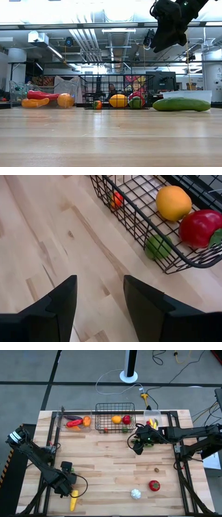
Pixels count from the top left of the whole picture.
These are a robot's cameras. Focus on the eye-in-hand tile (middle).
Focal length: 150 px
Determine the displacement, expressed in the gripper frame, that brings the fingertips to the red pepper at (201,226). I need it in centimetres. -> right by 17.7 / up by 1.7 / forward by 15.6
